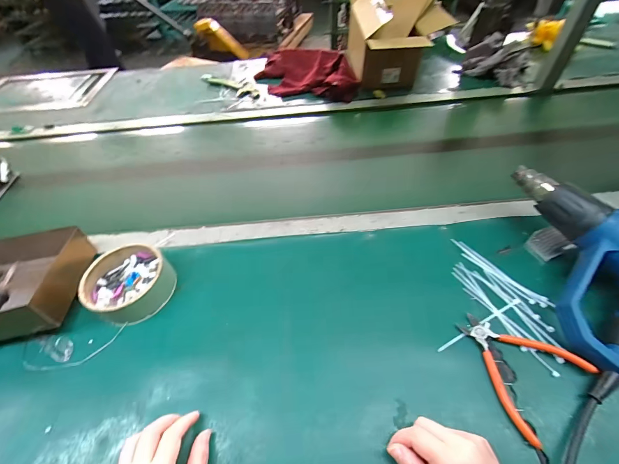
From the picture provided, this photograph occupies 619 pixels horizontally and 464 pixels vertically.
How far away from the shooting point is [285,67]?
95.8 cm

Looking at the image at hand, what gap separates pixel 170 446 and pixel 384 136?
75.9cm

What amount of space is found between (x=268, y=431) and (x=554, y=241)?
1.645ft

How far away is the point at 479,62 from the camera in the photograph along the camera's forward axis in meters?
0.869

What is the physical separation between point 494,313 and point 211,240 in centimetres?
47.9

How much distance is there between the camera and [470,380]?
1.223 feet

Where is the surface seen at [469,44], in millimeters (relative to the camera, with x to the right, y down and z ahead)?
(554, -649, 1011)

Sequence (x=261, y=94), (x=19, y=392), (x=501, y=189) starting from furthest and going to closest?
(x=261, y=94) > (x=501, y=189) > (x=19, y=392)

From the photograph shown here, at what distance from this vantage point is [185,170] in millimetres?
793

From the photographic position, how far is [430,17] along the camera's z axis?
843mm

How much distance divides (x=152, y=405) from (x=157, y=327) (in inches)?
4.23

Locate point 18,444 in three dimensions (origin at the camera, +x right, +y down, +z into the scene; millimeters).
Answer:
(-356, 261, 358)

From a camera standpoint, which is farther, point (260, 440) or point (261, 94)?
point (261, 94)

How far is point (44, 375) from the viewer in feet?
1.345

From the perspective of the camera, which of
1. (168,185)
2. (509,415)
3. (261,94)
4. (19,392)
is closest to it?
(509,415)

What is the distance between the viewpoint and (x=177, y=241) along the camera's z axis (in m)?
0.547

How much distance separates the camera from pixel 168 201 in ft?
2.643

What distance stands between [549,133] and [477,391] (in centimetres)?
61.7

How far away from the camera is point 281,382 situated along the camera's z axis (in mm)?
386

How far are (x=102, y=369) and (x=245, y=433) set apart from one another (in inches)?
8.86

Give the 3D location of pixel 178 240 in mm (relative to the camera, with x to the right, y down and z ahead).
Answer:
(-246, 16, 548)

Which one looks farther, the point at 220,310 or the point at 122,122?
the point at 122,122

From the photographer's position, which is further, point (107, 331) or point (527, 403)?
point (107, 331)
